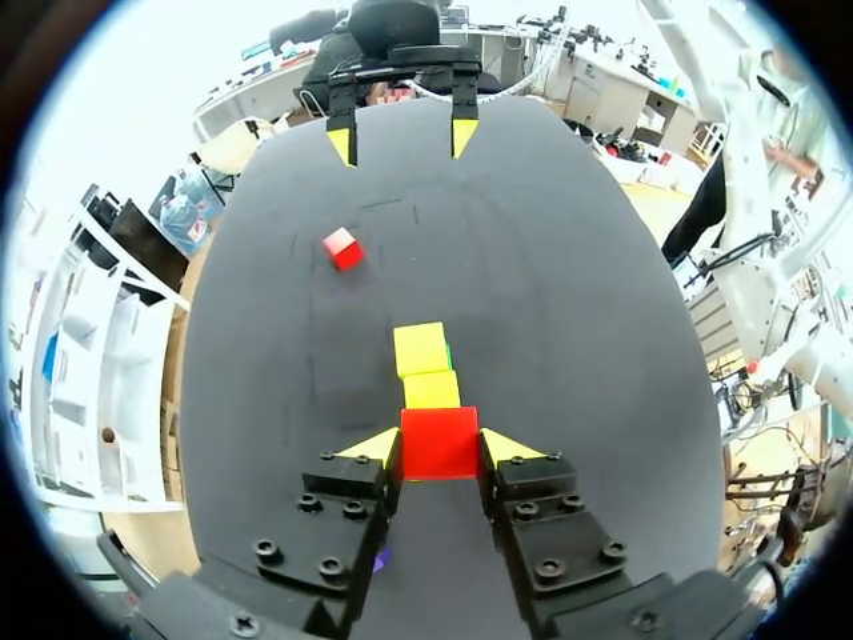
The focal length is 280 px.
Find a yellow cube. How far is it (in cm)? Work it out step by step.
Position in the image: (428, 390)
Opposite edges: (405, 394), (457, 388)
Size in the image = √((457 - 405)² + (394 - 388)²) = 52 px
True size ≈ 3.0 cm
Depth = focal length · true size / size in the image = 280 · 3.0 / 52 = 16.2 cm
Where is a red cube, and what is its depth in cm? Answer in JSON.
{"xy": [344, 250], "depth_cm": 27.7}
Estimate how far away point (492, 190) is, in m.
0.343
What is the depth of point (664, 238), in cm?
128.0
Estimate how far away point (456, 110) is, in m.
0.179
